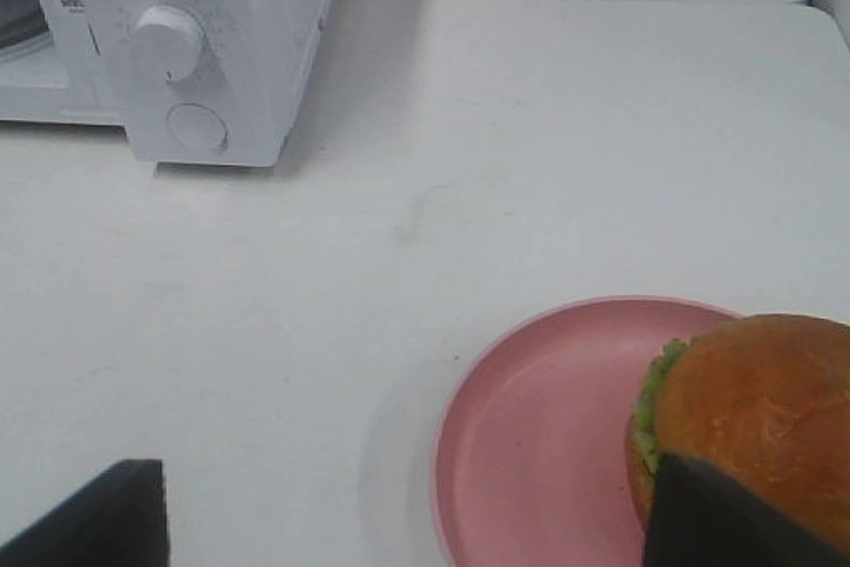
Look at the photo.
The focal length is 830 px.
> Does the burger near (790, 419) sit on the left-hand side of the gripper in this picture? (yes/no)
No.
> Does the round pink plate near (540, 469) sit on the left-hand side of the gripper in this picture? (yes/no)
No.
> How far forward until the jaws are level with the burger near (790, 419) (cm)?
15.5
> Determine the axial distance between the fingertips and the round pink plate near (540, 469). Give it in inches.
9.3
